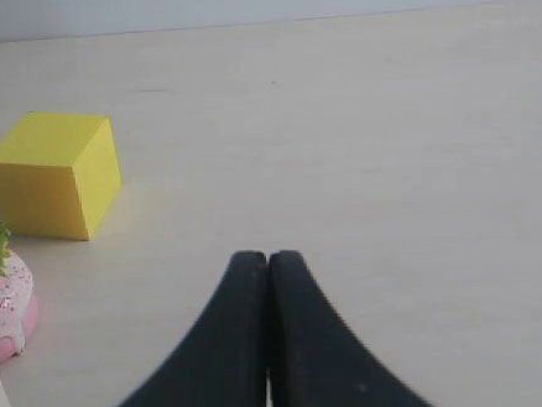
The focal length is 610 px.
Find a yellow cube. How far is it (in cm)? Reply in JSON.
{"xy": [53, 172], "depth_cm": 36.1}
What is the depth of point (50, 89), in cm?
56.8
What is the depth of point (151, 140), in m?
0.489
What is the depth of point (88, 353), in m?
0.318
